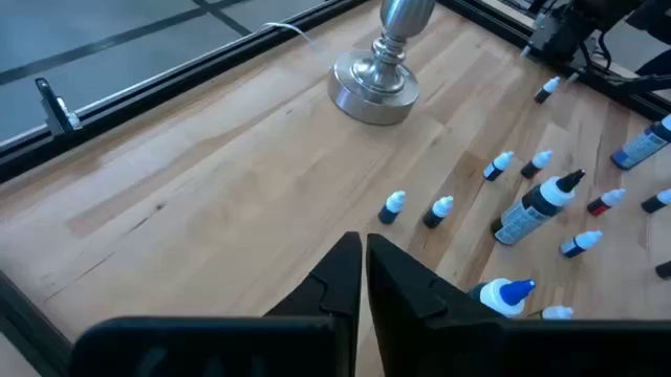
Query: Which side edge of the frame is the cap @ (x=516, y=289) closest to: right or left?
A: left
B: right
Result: B
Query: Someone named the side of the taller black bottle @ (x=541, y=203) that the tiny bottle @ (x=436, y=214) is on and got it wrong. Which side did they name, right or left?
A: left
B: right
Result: B
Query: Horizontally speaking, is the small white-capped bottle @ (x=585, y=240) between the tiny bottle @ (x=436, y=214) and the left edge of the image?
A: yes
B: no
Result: B
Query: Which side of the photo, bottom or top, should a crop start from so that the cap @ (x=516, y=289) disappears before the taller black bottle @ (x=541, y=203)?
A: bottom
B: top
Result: A
